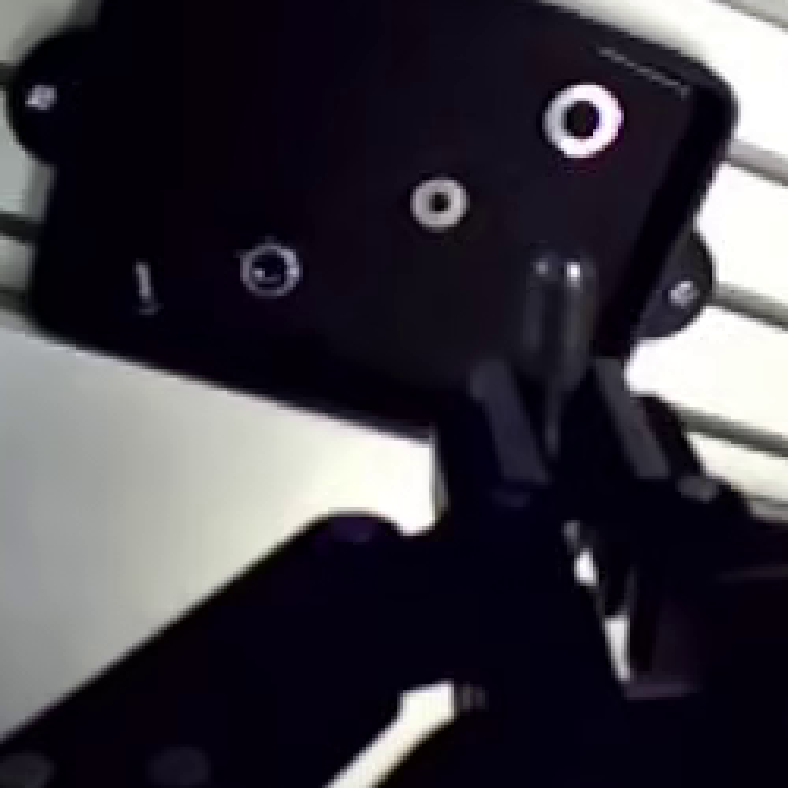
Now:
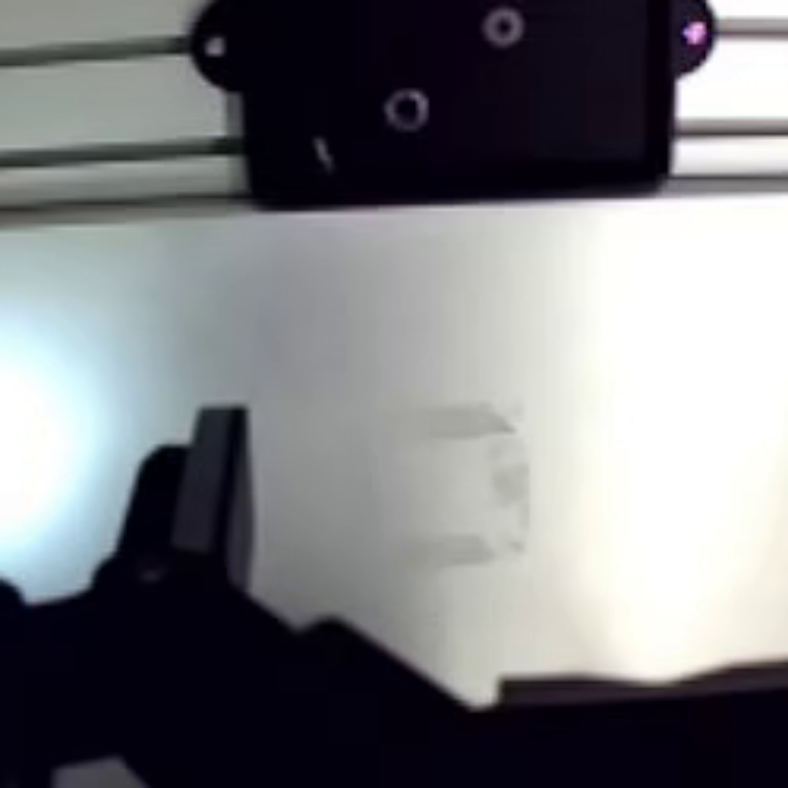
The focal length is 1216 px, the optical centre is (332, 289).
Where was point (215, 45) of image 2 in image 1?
[43, 94]
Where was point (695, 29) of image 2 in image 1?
[685, 290]
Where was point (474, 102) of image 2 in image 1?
[365, 288]
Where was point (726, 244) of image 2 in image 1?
hidden
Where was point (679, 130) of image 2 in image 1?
hidden
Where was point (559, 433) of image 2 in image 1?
hidden
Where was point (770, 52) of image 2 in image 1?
[759, 340]
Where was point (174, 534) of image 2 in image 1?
on the gripper
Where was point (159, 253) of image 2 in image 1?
out of view
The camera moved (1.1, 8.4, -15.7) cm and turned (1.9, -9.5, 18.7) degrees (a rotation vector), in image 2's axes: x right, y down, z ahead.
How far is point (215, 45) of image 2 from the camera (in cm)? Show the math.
Match in image 1: (43, 94)
Lens distortion: too large to triangulate
Depth ≈ 54.0 cm
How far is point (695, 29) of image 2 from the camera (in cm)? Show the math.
Match in image 1: (685, 290)
Lens distortion: too large to triangulate
Depth ≈ 53.8 cm
